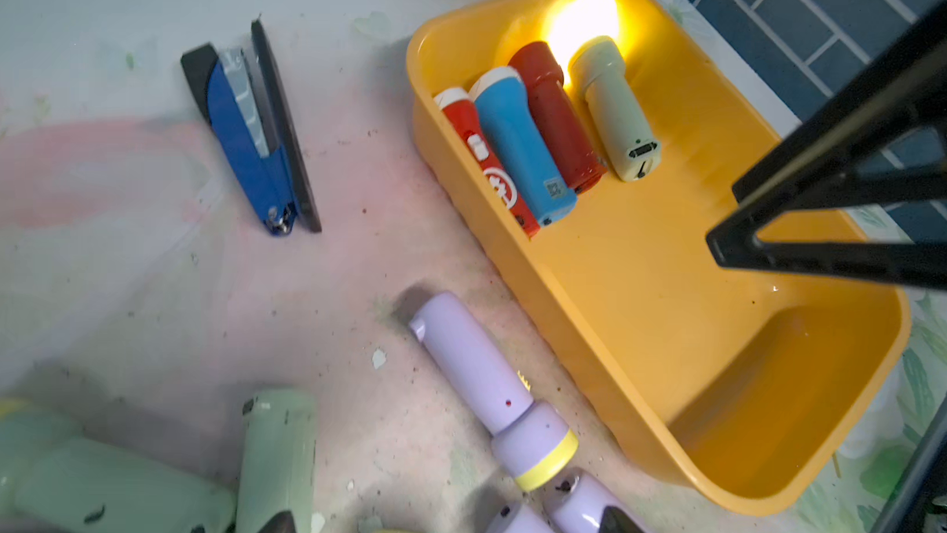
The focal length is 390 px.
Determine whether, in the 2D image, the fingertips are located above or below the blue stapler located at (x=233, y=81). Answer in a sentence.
In the 2D image, the fingertips are below the blue stapler located at (x=233, y=81).
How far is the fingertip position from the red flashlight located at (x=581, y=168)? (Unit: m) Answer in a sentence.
The straight-line distance between the gripper tips and the red flashlight located at (x=581, y=168) is 0.262 m.
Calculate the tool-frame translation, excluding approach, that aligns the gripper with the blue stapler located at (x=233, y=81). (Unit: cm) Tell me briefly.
You'd move 14.7 cm to the left and 8.8 cm up.
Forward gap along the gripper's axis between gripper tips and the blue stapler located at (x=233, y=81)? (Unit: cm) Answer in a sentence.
In the pointing direction, the distance still to close between the jaws and the blue stapler located at (x=233, y=81) is 23.9 cm.
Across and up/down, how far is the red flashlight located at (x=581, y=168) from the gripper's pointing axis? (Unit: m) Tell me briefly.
You'd move 0.102 m to the right and 0.033 m up.
